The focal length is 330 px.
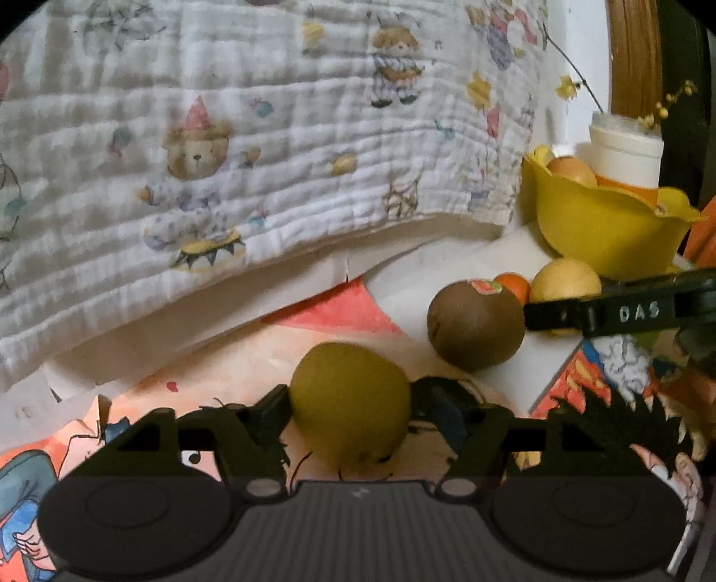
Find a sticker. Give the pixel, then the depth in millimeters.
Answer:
[488,286], 187 millimeters

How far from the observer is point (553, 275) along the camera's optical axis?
0.199 meters

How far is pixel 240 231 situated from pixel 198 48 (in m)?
0.089

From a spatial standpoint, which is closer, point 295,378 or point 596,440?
point 596,440

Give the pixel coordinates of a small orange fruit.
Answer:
(515, 284)

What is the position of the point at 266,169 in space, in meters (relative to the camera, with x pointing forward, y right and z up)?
(0.142, -0.045, 0.066)

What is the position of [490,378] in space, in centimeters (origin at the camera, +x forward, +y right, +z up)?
(19.2, 8.0, -4.2)

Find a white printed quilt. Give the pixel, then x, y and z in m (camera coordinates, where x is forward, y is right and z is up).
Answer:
(224, 157), at (0.125, -0.060, 0.067)

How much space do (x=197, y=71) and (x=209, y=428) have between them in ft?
0.445

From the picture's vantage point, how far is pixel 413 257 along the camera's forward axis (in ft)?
0.901

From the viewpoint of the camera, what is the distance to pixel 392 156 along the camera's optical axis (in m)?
0.184

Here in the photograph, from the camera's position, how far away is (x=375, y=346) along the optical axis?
0.216 m

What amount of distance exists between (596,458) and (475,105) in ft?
0.763

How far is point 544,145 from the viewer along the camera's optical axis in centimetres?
32.5

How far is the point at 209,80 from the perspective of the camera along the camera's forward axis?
10.3 cm

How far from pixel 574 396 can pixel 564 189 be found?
0.182m

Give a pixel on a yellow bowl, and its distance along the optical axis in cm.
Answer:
(604, 233), 22.9 cm

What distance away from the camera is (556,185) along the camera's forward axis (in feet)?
0.806

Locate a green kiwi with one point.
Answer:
(351, 403)

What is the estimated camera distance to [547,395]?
6.72 inches

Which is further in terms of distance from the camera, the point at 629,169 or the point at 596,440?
the point at 629,169

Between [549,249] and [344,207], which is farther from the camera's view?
[549,249]
